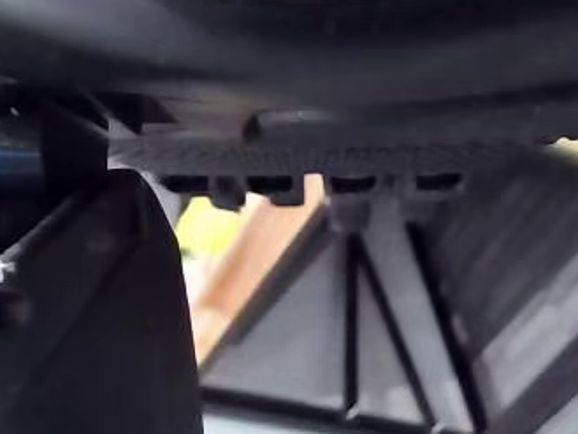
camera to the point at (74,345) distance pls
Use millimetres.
Seen from the camera, the point at (74,345) lies at a depth of 58 millimetres.
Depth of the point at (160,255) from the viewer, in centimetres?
The point at (160,255) is at a depth of 7.4 centimetres.
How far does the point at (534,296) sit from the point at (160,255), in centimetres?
The distance from the point at (160,255) to the point at (534,296) is 108.1 centimetres.
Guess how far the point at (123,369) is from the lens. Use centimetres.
In camera coordinates, the point at (123,369) has a depth of 6.5 centimetres.
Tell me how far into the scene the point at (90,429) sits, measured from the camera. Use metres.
The z-distance from the camera to the point at (90,429) is 0.060 metres.
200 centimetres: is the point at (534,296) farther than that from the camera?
nope
